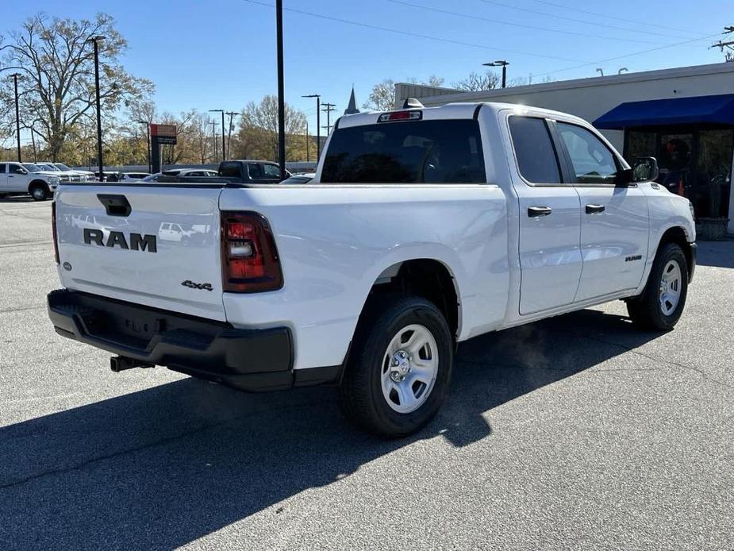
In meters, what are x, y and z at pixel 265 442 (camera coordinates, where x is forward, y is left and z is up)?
(3.95, 0.59, -0.97)

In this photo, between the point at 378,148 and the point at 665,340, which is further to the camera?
the point at 665,340

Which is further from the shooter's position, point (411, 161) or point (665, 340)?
point (665, 340)

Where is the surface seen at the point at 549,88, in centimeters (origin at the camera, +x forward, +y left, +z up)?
(2111, -564, 578)

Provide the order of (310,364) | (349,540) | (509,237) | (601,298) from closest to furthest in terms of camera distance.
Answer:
(349,540) < (310,364) < (509,237) < (601,298)

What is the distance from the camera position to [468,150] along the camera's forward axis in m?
4.80

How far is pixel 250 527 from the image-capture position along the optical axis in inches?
118

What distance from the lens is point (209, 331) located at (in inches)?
130

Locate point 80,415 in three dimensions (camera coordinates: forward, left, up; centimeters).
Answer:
(433, 182, -89)

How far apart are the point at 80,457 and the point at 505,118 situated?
344cm

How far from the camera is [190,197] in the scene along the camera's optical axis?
3279 millimetres

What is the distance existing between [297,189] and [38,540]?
1.92 metres

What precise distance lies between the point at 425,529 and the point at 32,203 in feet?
106

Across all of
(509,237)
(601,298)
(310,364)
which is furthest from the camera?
(601,298)

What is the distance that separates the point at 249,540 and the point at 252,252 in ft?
4.14

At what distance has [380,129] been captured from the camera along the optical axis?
17.2ft

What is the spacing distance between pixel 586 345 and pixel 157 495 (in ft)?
13.3

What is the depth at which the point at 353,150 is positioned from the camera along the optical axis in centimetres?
540

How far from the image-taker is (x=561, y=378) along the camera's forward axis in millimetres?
5121

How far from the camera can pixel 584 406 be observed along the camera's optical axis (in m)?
4.50

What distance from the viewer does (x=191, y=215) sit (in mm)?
3287

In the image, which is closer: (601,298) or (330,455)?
(330,455)

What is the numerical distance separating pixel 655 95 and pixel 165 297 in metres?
18.2
